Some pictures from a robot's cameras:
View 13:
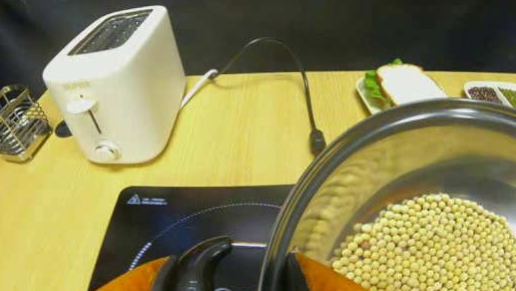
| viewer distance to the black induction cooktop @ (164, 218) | 27 cm |
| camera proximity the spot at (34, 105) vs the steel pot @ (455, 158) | The steel pot @ (455, 158) |
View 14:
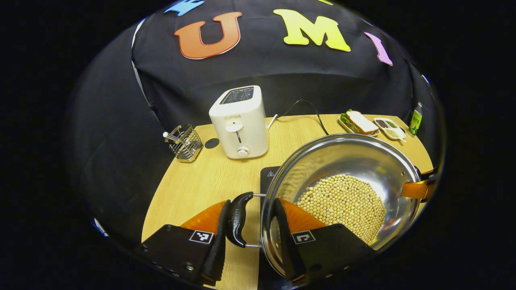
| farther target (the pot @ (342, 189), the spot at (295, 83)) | The spot at (295, 83) |
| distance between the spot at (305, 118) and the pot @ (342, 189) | 35 cm |
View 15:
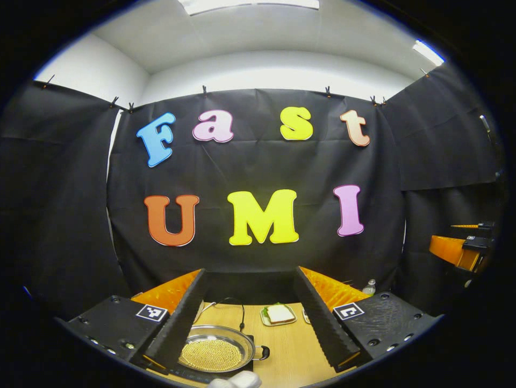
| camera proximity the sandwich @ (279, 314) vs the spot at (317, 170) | The sandwich @ (279, 314) |
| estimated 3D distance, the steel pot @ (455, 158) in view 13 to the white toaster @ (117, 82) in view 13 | 31 cm |
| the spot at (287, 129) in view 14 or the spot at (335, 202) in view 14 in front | The spot at (335, 202) in view 14 |
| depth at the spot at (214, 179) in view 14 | 28 cm |
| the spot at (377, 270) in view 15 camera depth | 74 cm |
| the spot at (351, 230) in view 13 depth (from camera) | 20 cm |
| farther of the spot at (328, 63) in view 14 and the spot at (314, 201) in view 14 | The spot at (328, 63) in view 14 |
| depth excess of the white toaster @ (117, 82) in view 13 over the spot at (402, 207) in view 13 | 8 cm |
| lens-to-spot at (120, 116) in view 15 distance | 73 cm |
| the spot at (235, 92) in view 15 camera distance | 83 cm |
